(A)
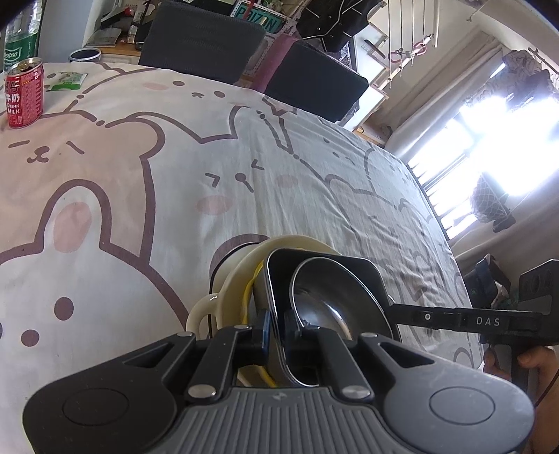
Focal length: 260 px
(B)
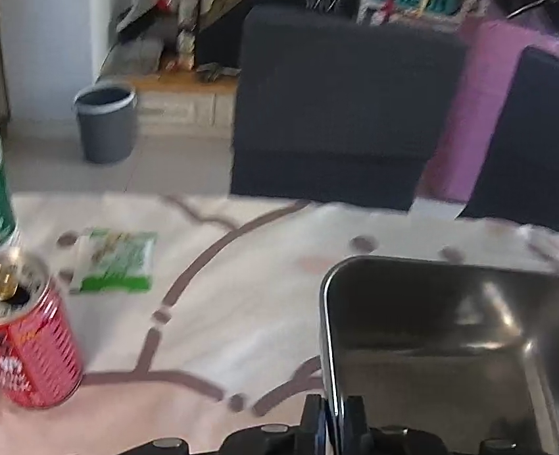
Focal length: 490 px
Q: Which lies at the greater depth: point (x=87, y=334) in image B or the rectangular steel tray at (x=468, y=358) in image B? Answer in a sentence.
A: Point (x=87, y=334) in image B is more distant.
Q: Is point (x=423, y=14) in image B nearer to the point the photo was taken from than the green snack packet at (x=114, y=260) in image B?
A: no
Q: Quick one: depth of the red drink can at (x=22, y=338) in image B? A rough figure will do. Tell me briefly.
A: Depth: 10 inches.
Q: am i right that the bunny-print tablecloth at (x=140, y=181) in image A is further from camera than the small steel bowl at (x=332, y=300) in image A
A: yes
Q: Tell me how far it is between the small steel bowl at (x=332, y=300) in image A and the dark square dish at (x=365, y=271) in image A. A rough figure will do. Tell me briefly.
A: 2 inches
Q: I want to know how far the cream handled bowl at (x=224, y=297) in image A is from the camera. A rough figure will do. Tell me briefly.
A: Maybe 7 inches.
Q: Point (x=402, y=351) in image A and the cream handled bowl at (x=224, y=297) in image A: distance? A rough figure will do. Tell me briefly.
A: Around 5 inches, point to point.
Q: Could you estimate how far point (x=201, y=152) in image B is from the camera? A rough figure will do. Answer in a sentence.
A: It's 79 inches away.
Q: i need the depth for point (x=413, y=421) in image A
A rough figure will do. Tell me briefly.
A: Depth: 2 inches.
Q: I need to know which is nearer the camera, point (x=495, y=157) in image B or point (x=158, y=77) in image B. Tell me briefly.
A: Point (x=495, y=157) in image B, it seems.
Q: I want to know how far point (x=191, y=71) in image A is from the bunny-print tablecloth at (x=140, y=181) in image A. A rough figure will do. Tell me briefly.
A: Somewhere around 29 inches.
